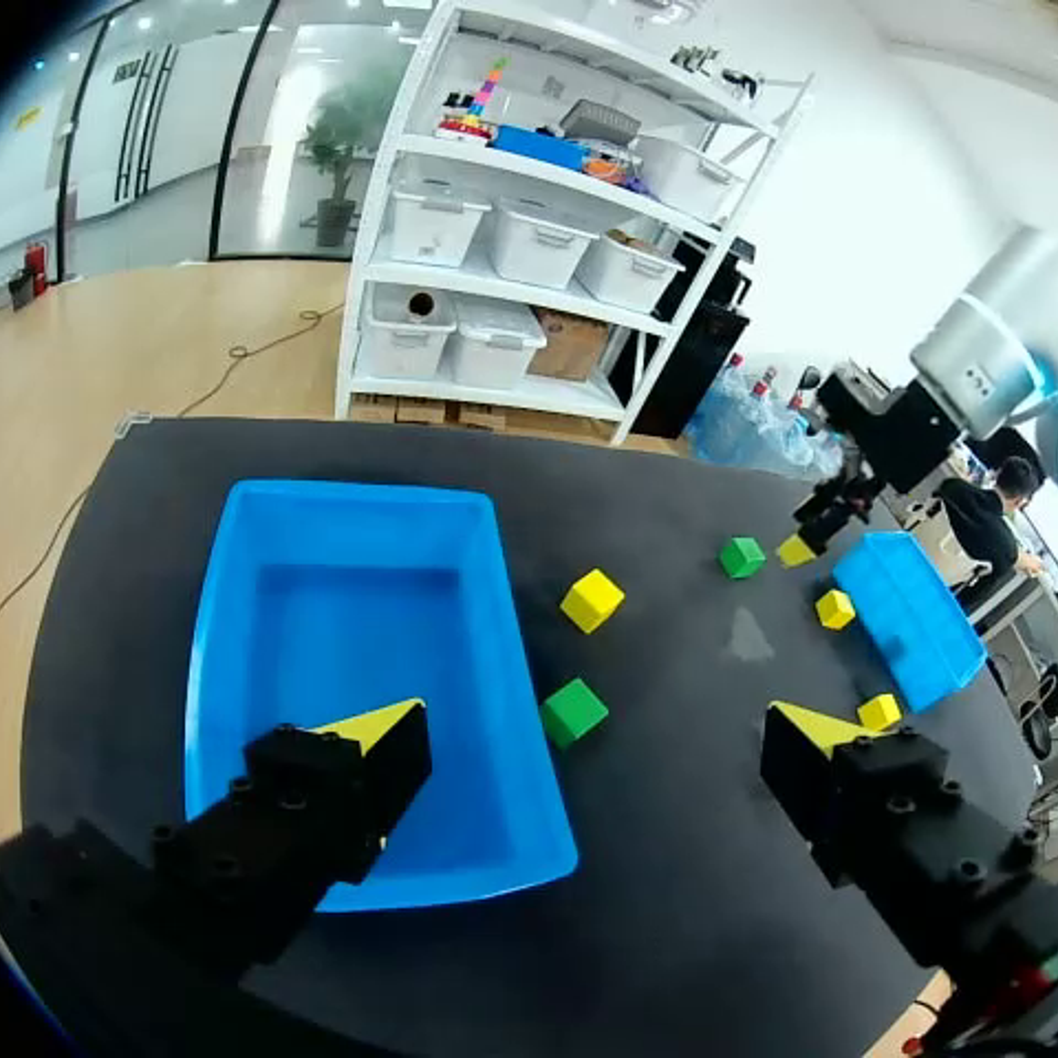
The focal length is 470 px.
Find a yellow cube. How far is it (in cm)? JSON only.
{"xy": [596, 596], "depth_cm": 33.0}
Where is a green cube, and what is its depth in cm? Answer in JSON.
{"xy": [569, 710], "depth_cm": 26.8}
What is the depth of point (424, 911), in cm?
17.2
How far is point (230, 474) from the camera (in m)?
0.293
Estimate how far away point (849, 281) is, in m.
2.064
